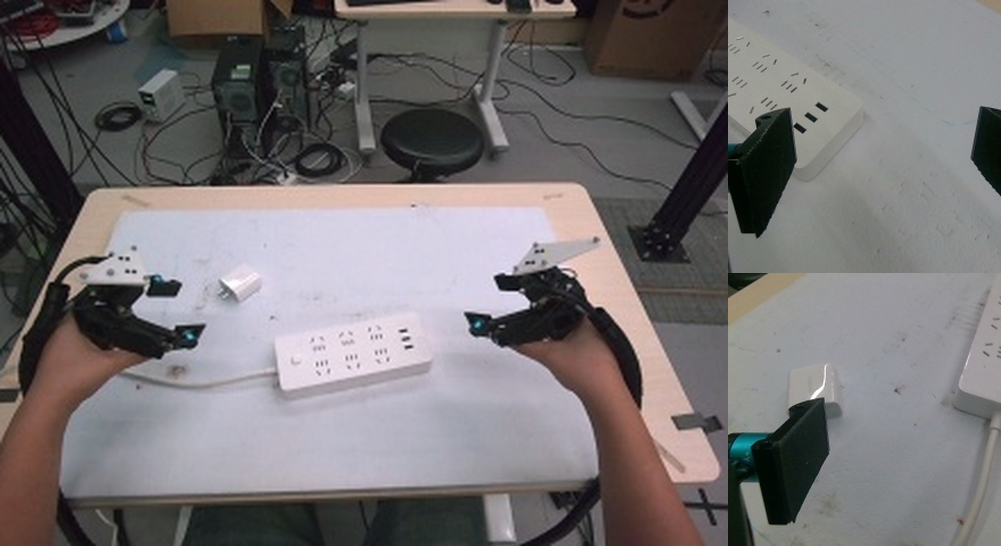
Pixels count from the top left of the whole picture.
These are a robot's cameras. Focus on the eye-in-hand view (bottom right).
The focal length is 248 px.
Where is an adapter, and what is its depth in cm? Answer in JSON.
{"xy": [816, 389], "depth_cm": 23.5}
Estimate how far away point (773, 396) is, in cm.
25.5
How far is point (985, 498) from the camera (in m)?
0.194
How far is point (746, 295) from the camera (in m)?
0.367
